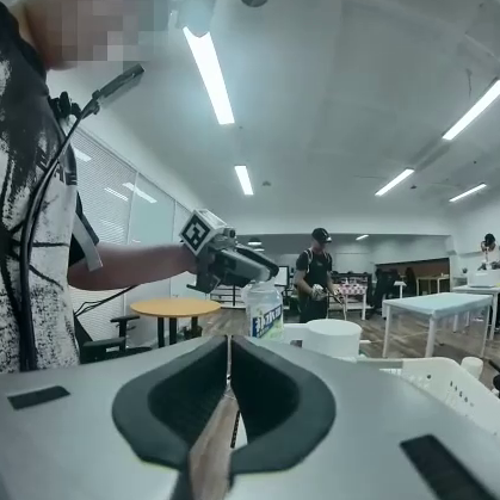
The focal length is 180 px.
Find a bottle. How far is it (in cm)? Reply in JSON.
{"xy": [263, 298], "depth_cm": 28.3}
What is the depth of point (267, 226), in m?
5.13
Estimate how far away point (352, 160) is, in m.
3.48
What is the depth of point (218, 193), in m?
5.45
